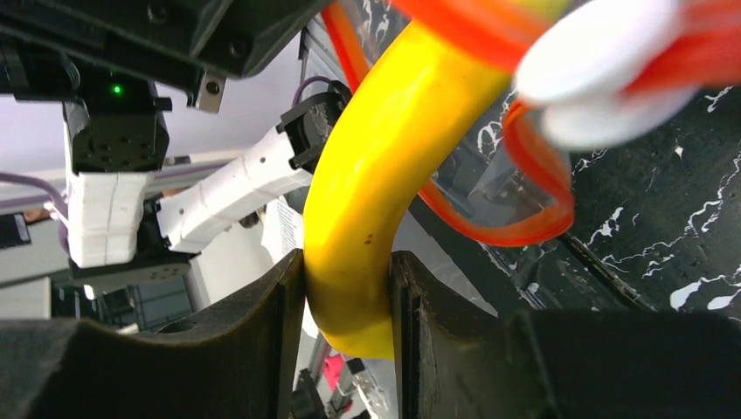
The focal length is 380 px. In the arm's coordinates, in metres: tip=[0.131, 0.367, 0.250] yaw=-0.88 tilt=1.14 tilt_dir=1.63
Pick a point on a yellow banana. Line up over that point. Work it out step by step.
Yellow banana: pixel (428, 91)
Spot straight below the gripper: (641, 187)
Gap right in the image: about 0.044 m (as if seen from straight overhead; perspective puts the point's pixel left of the landing spot)
Gap up in the image: about 0.062 m
Image right, in the arm's axes = (cos(yaw), sin(yaw)) = (cos(-0.88), sin(-0.88)) = (0.637, -0.771)
Image up, in the arm's axes = (-sin(yaw), cos(yaw)) = (0.771, 0.637)
Move = gap right * image right + gap up * image up = 0.044 * (0.637, -0.771) + 0.062 * (0.771, 0.637) = (0.076, 0.006) m
Goal = tip + move = (0.131, 0.367) + (0.076, 0.006) = (0.207, 0.373) m
Distance to move = sqrt(0.076^2 + 0.006^2) = 0.076 m
Already lined up (within 0.02 m)? 0.076 >= 0.02, so no
